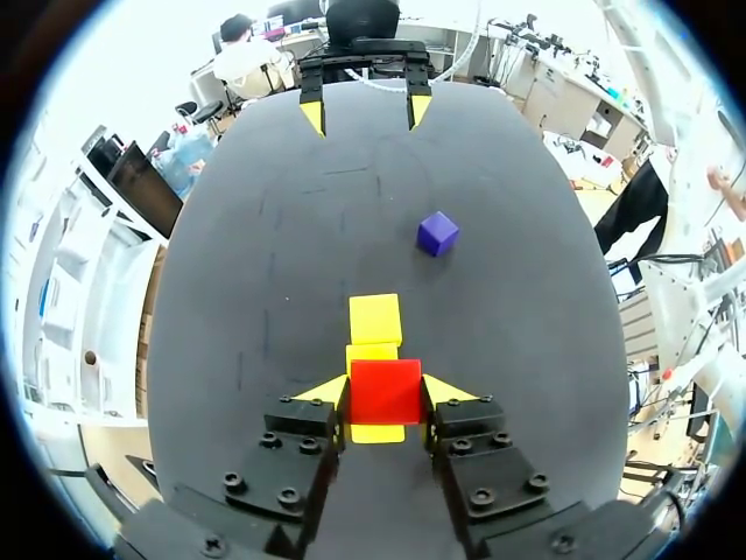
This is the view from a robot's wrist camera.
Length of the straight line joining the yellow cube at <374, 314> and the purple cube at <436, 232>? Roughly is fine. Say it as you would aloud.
thirteen centimetres
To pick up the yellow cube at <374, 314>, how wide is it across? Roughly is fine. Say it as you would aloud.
three centimetres
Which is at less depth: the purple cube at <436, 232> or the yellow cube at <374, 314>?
the yellow cube
